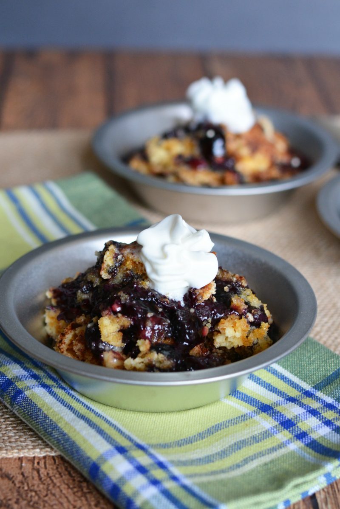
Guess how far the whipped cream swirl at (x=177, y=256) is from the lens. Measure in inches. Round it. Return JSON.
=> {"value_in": 15}
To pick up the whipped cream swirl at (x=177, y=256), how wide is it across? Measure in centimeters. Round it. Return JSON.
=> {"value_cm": 3}
